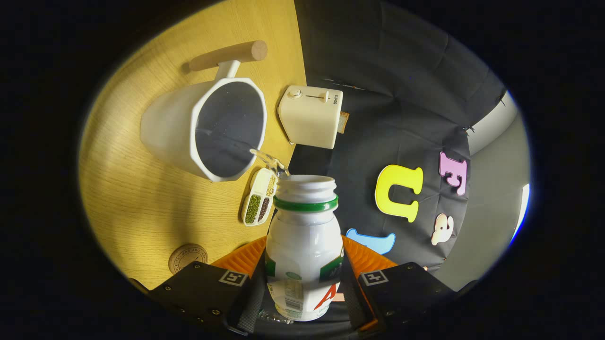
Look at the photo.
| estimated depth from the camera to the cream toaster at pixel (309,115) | 354 mm |
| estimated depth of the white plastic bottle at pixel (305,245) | 84 mm |
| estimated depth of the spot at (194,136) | 62 mm |
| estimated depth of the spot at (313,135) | 436 mm |
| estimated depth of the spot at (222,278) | 58 mm |
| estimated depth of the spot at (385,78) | 618 mm |
